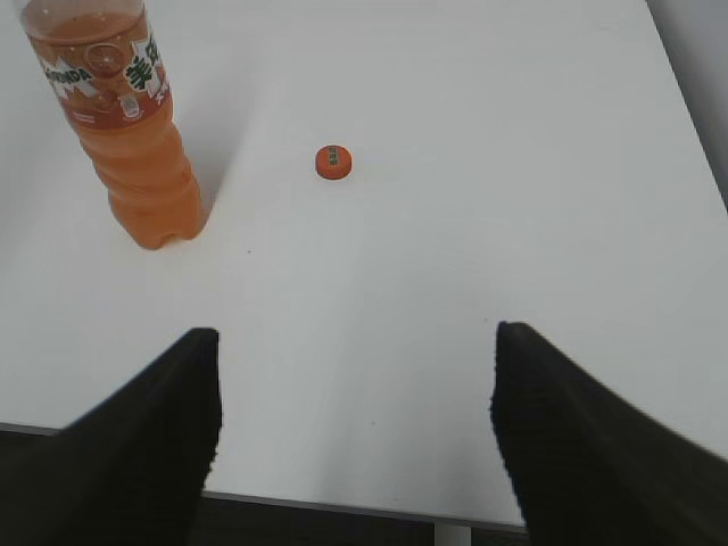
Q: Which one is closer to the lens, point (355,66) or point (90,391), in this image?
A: Point (90,391).
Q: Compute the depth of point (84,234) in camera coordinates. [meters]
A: 0.417 meters.
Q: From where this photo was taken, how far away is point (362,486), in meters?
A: 0.320 meters.
